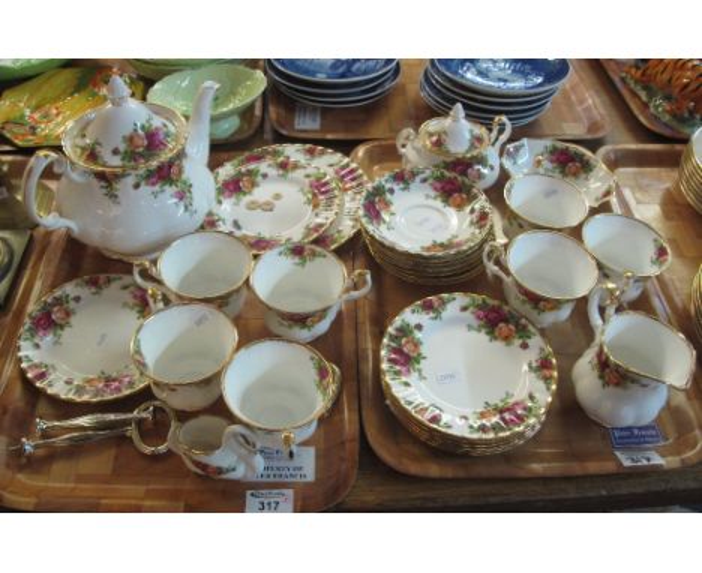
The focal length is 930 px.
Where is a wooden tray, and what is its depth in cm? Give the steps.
Position in the image: (416, 111)
Edge pixels: (272, 114), (602, 111)
Apparent size = √((602 - 272)² + (114 - 111)²) = 330 px
True size ≈ 41.6 cm
Depth = focal length × true size / apparent size = 930 × 41.6 / 330 = 117.2 cm
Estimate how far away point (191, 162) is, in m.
0.90
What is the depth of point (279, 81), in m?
1.16
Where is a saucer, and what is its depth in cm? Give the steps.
Position in the image: (84, 339)
Edge pixels: (47, 393), (129, 276)
Apparent size = √((129 - 47)² + (393 - 276)²) = 143 px
True size ≈ 13.7 cm
Depth = focal length × true size / apparent size = 930 × 13.7 / 143 = 89.1 cm
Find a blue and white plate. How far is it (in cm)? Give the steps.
Position in the image: (506, 75)
Edge pixels: (437, 66), (567, 77)
Apparent size = √((567 - 437)² + (77 - 66)²) = 130 px
True size ≈ 16.7 cm
Depth = focal length × true size / apparent size = 930 × 16.7 / 130 = 119.5 cm
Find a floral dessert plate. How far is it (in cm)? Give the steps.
Position in the image: (468, 366)
Edge pixels: (383, 339), (552, 393)
Apparent size = √((552 - 383)² + (393 - 339)²) = 177 px
True size ≈ 16.7 cm
Depth = focal length × true size / apparent size = 930 × 16.7 / 177 = 87.7 cm
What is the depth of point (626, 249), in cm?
96.5
